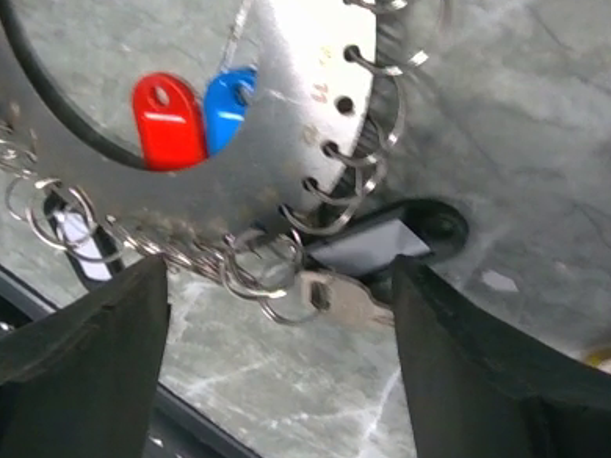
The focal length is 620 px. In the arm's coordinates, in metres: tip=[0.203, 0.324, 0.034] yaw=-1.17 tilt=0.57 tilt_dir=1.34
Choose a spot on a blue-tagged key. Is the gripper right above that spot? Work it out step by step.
Blue-tagged key: pixel (231, 90)
Spot straight below the gripper: (309, 233)
Error right in the picture ~ -0.022 m
Error up in the picture ~ 0.036 m
Picture right, in the arm's axes = (cos(yaw), sin(yaw)) = (cos(-1.17), sin(-1.17)) = (0.390, -0.921)
Picture up, in the arm's axes = (-sin(yaw), cos(yaw)) = (0.921, 0.390)
Move = error right * picture right + error up * picture up = -0.022 * (0.390, -0.921) + 0.036 * (0.921, 0.390) = (0.025, 0.034) m
New position = tip + move = (0.203, 0.324) + (0.025, 0.034) = (0.228, 0.358) m
Length of the move = sqrt(0.025**2 + 0.034**2) = 0.042 m
Lined up (within 0.02 m)? 0.042 >= 0.02, so no
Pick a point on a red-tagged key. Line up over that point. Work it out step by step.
Red-tagged key: pixel (165, 102)
Spot straight below the gripper: (309, 233)
Error right in the picture ~ -0.045 m
Error up in the picture ~ 0.028 m
Picture right, in the arm's axes = (cos(yaw), sin(yaw)) = (cos(-1.17), sin(-1.17)) = (0.390, -0.921)
Picture up, in the arm's axes = (-sin(yaw), cos(yaw)) = (0.921, 0.390)
Move = error right * picture right + error up * picture up = -0.045 * (0.390, -0.921) + 0.028 * (0.921, 0.390) = (0.008, 0.052) m
New position = tip + move = (0.203, 0.324) + (0.008, 0.052) = (0.211, 0.376) m
Length of the move = sqrt(0.008**2 + 0.052**2) = 0.053 m
Lined up before the move (within 0.02 m)? 0.053 >= 0.02, so no
